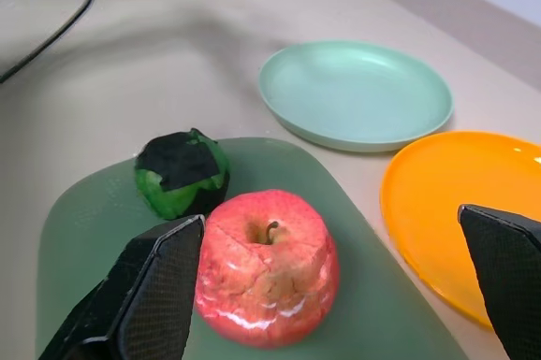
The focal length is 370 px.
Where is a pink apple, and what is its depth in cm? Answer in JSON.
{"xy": [267, 285], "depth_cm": 16.3}
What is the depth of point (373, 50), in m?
0.436
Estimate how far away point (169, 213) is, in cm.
23.3
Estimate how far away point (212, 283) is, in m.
0.170
